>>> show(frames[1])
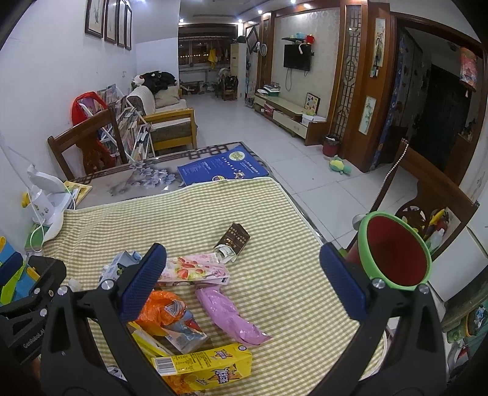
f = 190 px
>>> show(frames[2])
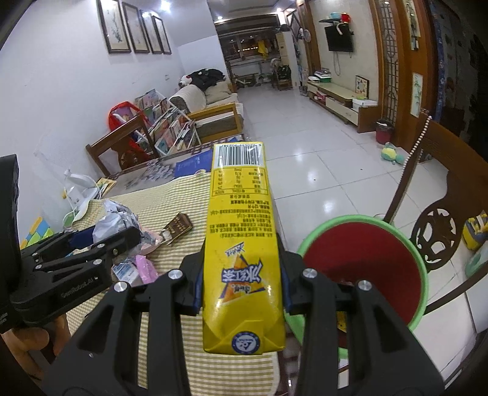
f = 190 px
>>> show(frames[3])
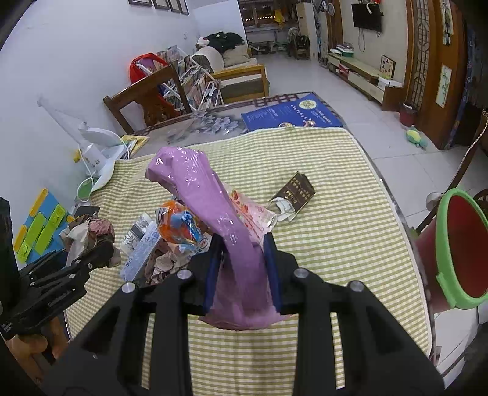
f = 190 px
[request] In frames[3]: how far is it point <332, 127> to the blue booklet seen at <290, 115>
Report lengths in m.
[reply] 0.133 m
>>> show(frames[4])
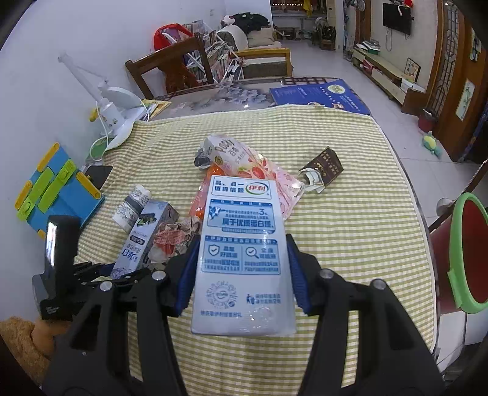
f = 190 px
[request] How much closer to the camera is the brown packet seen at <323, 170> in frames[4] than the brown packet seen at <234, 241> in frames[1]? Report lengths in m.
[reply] 0.091 m
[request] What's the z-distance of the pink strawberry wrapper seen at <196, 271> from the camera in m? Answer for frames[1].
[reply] 0.285 m
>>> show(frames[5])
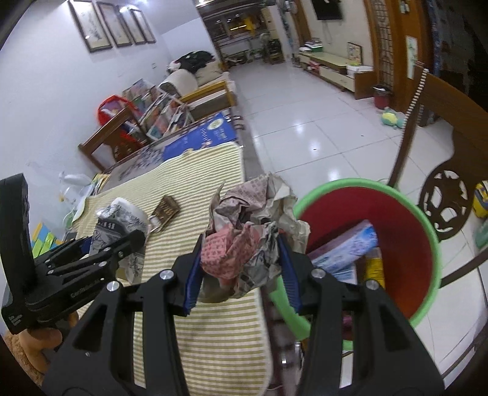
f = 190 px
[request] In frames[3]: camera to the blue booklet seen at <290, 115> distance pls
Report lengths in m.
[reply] 0.499 m
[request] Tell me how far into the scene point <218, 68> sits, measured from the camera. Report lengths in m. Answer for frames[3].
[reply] 2.194 m
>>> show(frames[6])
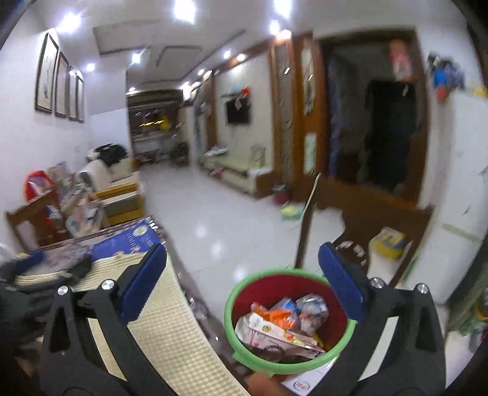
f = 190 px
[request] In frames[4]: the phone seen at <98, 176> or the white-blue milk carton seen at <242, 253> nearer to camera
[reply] the white-blue milk carton
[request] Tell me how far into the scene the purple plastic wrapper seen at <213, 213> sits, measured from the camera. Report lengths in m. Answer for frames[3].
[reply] 0.096 m
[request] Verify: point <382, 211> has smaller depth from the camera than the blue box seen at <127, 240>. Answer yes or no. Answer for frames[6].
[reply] yes
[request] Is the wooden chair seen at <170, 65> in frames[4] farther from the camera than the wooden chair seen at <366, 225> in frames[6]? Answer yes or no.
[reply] yes
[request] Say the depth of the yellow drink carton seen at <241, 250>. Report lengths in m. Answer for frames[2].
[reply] 0.089 m
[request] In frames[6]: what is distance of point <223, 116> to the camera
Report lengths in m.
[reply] 3.597 m
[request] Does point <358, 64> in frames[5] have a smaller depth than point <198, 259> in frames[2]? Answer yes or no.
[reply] no
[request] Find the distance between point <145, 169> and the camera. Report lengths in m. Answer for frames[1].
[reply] 0.616 m
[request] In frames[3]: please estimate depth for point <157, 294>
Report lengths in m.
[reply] 0.062 m
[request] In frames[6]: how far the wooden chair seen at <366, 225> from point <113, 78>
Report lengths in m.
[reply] 3.778 m
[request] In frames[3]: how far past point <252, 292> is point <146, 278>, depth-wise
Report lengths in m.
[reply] 0.135 m
